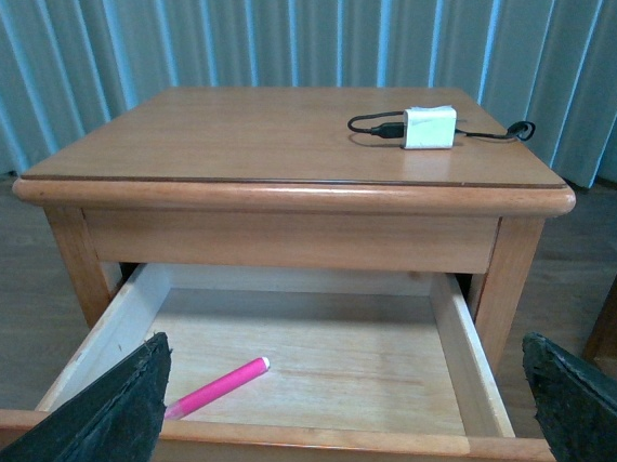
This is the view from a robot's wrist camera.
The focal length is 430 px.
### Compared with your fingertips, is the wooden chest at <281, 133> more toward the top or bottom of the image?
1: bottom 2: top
2

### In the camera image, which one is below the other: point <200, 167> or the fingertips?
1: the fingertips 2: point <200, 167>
1

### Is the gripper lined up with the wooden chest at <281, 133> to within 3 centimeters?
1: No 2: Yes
1

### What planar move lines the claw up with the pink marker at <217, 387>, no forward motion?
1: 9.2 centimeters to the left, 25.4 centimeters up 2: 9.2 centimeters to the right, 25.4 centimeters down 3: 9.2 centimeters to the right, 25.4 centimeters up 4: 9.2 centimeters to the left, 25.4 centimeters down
4

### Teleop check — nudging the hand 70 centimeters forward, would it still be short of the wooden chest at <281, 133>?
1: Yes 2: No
2

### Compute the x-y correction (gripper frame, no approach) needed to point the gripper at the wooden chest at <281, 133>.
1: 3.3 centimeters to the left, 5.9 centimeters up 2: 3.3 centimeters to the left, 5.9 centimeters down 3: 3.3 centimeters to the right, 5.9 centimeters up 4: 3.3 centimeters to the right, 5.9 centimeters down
2

